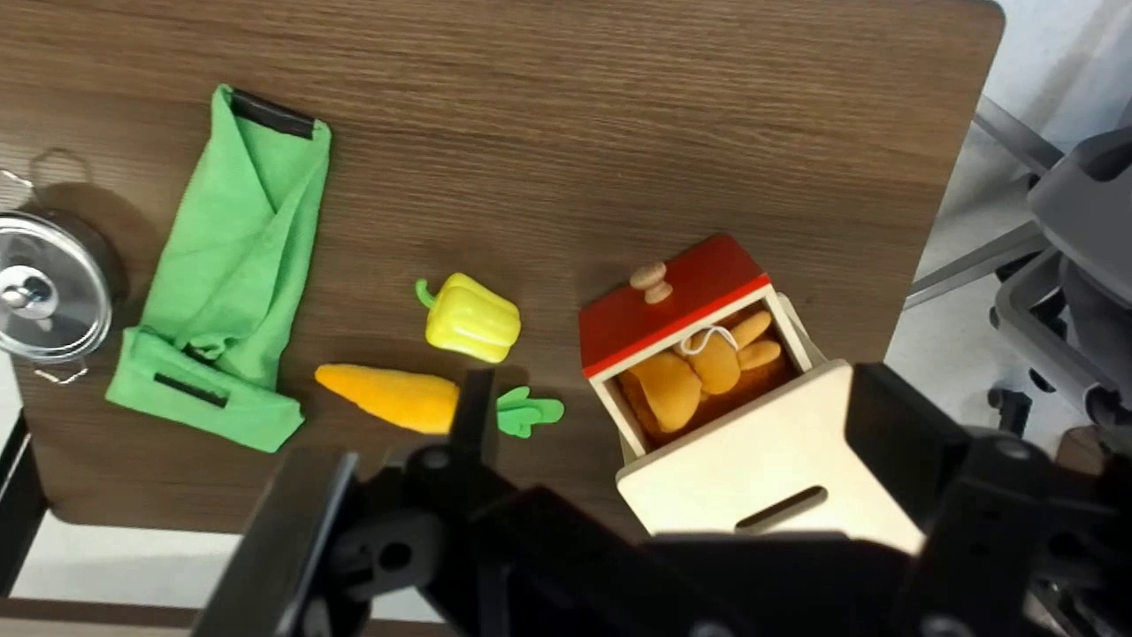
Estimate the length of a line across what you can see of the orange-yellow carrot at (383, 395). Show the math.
Actual size: about 3.6 cm
Opposite edges: (378, 418), (390, 369)
Size in the image = sqrt((390 - 378)^2 + (418 - 369)^2) = 50 px
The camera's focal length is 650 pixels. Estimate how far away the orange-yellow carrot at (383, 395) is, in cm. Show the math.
Depth = focal length * actual size / size in the image = 650 * 3.6 / 50 = 46.8 cm
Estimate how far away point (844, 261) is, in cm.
45.4
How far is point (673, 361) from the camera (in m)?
0.386
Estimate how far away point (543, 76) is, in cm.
40.0
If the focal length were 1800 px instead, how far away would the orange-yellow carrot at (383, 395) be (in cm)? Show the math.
Depth = focal length * actual size / size in the image = 1800 * 3.6 / 50 = 129.6 cm
